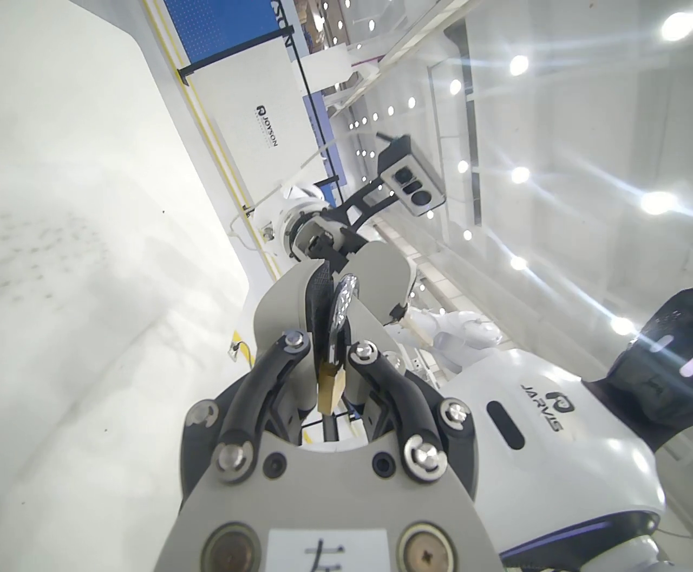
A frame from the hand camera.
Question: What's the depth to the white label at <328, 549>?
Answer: 4.6 cm

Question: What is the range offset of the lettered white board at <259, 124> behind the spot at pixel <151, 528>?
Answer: 246.2 cm

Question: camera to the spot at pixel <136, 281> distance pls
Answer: 31.7 cm

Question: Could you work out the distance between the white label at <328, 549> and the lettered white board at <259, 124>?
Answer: 329.0 cm

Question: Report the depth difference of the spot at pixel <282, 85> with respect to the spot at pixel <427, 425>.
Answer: 248.5 cm

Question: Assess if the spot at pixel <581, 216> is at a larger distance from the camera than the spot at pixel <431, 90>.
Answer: no

